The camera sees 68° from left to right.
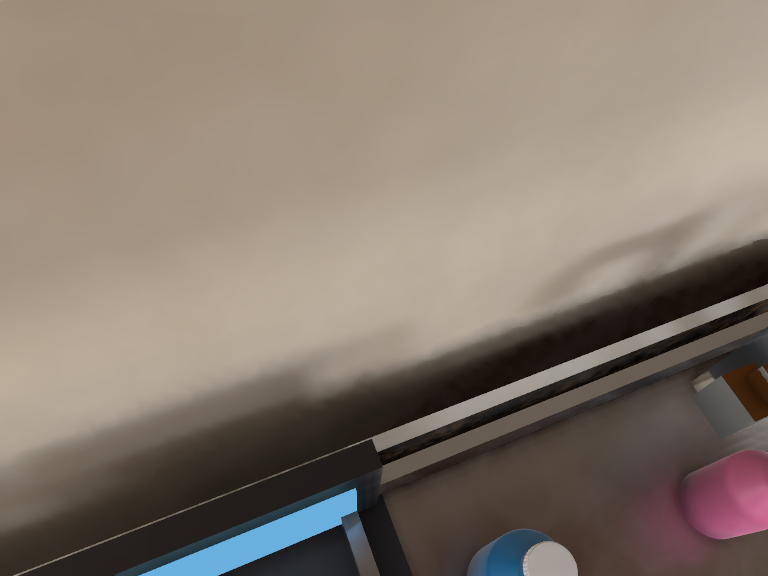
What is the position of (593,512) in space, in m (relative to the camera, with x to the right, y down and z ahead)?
(0.271, 0.291, 0.742)

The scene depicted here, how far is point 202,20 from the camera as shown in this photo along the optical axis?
0.289 m

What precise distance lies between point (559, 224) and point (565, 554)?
0.335 m

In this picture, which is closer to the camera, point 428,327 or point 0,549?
point 428,327

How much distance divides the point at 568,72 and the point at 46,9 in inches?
13.34

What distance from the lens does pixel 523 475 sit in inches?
30.03

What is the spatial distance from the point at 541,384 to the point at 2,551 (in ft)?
2.631

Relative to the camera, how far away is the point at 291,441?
0.913 metres

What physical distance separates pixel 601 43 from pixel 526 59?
0.063 metres

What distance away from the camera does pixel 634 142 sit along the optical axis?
1.806ft

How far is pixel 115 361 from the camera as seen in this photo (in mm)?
521

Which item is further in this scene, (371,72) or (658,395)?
(658,395)

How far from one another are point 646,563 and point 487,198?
0.517m

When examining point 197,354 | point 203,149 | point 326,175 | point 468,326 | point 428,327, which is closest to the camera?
point 203,149

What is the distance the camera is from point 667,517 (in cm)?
74.3

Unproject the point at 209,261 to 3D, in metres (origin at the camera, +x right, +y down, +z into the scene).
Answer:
(-0.138, -0.021, 0.453)

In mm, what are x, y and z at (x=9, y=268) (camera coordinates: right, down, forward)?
(-247, -13, 378)

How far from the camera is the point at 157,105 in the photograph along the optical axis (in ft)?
1.048

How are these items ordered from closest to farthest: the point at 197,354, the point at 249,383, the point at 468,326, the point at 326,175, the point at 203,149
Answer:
the point at 203,149 → the point at 326,175 → the point at 197,354 → the point at 249,383 → the point at 468,326

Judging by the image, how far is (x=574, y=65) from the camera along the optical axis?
425 millimetres

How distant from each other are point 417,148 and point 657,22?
0.197m

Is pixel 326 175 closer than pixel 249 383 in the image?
Yes

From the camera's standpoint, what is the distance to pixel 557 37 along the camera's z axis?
15.53 inches
